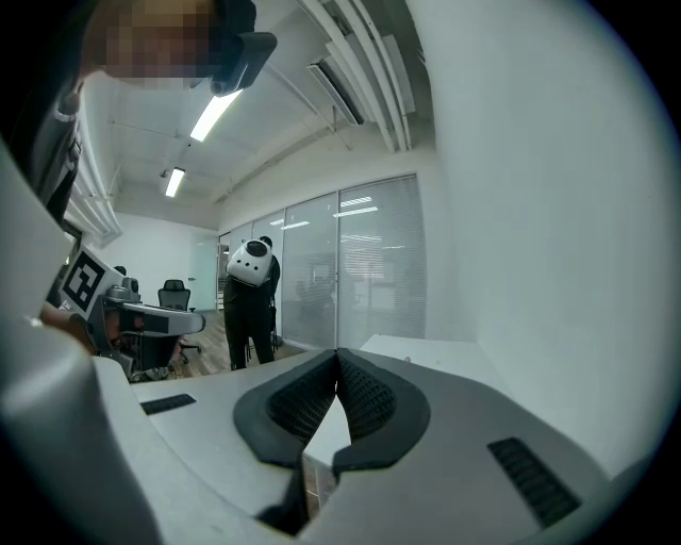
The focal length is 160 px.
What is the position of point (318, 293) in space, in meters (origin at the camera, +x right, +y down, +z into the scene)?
(-0.263, 0.320, 2.269)

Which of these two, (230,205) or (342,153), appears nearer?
(342,153)

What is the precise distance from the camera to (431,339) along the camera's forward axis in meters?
1.490

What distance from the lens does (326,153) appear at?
2.312m

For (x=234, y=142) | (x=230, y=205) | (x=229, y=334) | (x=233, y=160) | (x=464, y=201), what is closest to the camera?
(x=464, y=201)

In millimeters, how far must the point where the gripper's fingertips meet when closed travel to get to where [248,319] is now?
1469

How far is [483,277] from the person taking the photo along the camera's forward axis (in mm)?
666

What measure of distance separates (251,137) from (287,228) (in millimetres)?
1782

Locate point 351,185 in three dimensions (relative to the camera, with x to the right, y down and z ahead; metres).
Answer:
(0.201, -1.169, 2.050)

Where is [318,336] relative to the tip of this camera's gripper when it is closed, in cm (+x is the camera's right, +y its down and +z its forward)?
(-26.3, 91.7, 214.7)

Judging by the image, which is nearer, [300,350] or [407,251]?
[407,251]

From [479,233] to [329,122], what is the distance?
2.184 meters

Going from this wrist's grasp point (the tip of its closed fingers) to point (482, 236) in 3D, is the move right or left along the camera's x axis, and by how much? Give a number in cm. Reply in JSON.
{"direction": "right", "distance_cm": 75.7}

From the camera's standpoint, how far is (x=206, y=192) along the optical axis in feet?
11.587

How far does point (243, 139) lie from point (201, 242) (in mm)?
3253

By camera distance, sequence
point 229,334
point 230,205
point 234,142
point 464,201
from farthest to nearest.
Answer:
point 230,205 → point 234,142 → point 229,334 → point 464,201

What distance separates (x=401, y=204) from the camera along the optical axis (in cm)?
172.6

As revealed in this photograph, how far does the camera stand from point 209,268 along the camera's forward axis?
406.6cm

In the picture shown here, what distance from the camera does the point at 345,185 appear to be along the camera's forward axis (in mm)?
2109

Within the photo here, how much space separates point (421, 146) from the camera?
61.67 inches

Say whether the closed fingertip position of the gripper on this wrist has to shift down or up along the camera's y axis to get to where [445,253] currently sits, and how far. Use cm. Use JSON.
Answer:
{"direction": "up", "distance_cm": 22.8}

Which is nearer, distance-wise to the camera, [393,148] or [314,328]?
[393,148]

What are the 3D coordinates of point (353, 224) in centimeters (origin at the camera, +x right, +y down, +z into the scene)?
(21.7, -60.8, 203.0)

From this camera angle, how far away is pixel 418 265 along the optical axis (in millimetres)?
1618

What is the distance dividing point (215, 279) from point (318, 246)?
398.6cm

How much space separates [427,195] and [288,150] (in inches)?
105.76

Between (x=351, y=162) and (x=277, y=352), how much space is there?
9.848ft
